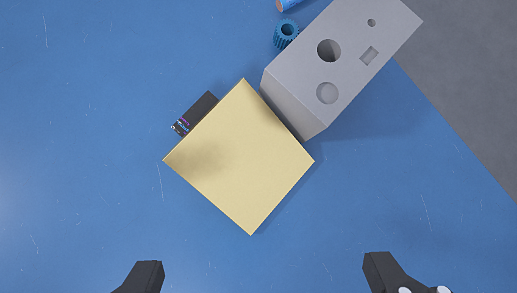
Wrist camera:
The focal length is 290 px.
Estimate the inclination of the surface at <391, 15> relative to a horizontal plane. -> 0 deg
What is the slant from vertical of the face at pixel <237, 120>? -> 65 deg
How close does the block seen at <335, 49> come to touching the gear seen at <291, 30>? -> 1 cm
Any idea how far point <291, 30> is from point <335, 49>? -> 8 cm
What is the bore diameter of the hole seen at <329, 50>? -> 2 cm
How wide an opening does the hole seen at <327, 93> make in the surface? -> 2 cm
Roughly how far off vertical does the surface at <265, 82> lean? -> 0 deg
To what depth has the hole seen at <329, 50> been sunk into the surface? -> 2 cm
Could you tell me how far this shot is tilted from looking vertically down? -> 10 deg
